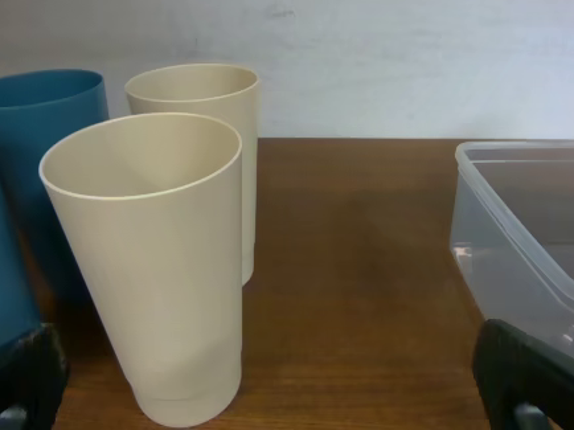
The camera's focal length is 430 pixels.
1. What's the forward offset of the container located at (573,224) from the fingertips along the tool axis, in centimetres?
26.5
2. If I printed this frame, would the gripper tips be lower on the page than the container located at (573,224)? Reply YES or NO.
YES
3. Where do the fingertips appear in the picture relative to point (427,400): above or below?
above
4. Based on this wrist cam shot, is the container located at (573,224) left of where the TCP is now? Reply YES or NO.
NO
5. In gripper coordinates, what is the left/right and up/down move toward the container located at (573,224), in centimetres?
27.1 to the right, 12.3 down
